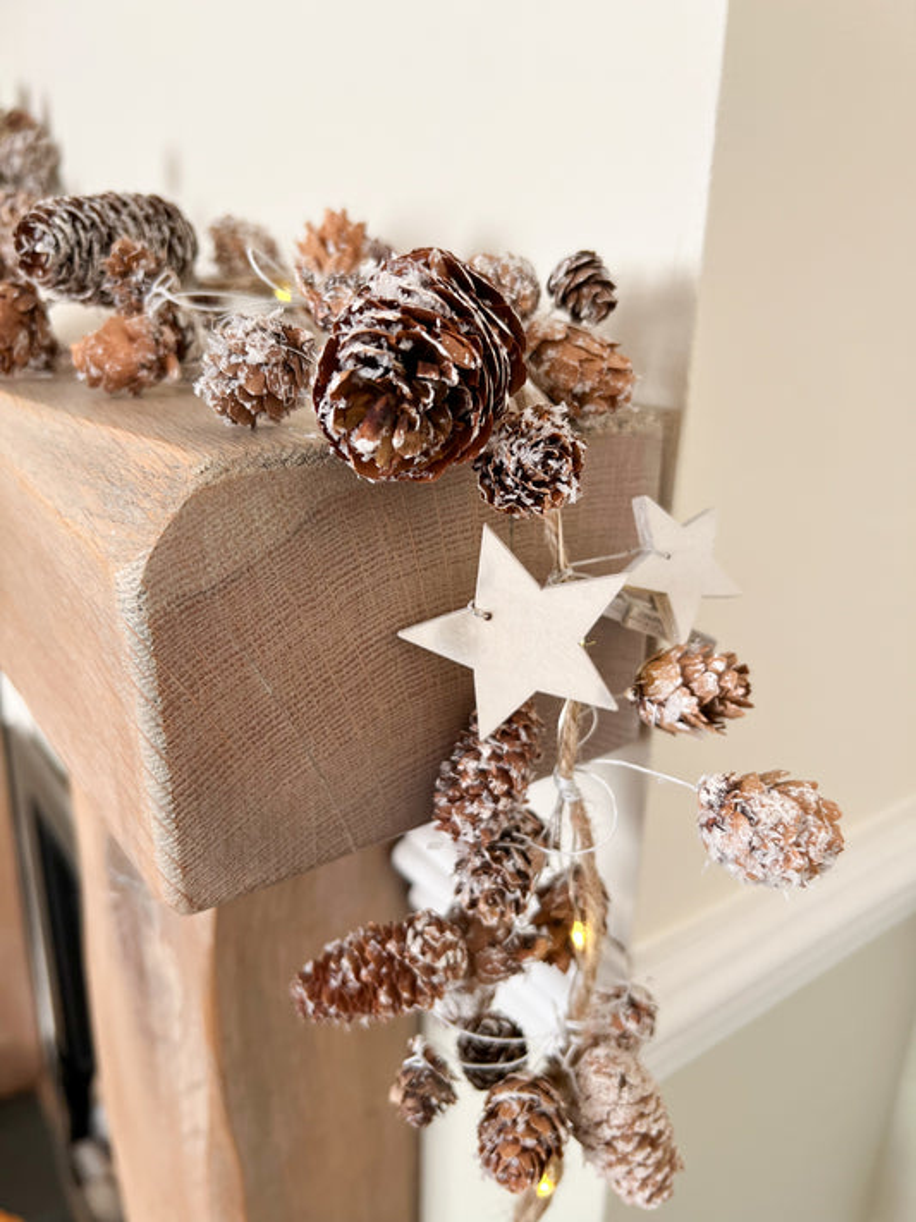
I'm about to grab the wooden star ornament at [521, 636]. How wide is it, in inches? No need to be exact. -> Best guess: 2 in.
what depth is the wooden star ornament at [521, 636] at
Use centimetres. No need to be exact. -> Depth: 32 cm.
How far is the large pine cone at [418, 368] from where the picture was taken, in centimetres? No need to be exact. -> Its depth is about 27 cm.
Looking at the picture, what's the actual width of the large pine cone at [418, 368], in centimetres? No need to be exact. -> Roughly 5 cm.
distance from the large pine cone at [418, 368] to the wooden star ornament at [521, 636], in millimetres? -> About 82 mm.
